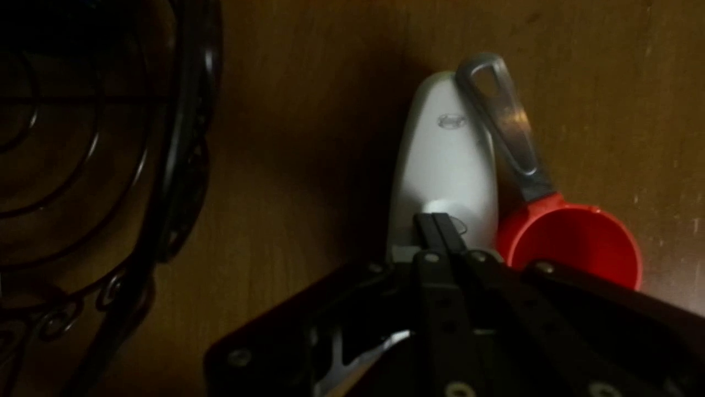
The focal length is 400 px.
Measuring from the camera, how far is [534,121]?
19.4cm

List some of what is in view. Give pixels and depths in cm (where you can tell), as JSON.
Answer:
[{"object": "red measuring cup", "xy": [578, 240], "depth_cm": 18.1}, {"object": "remote control", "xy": [446, 149], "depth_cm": 17.5}, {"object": "dark wire basket", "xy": [184, 99]}]

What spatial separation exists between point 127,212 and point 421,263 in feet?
0.518

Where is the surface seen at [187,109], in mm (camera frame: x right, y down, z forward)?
(-34, -19, 83)

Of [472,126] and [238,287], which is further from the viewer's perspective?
[238,287]

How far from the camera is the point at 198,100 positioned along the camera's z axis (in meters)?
0.085

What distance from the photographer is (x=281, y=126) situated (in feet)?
0.657

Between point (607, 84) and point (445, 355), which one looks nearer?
point (445, 355)

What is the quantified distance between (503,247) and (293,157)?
10.7cm

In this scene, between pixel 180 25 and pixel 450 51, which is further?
pixel 450 51

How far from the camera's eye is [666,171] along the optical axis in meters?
0.192

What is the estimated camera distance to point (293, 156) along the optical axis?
0.660 ft

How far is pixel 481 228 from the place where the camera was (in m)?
0.176

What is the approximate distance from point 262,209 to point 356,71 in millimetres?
83

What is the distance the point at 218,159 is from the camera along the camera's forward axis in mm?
203

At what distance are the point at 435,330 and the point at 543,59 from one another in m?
0.158

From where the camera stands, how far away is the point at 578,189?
0.195 meters

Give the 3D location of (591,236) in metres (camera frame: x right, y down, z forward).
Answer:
(0.104, 0.016, 0.177)
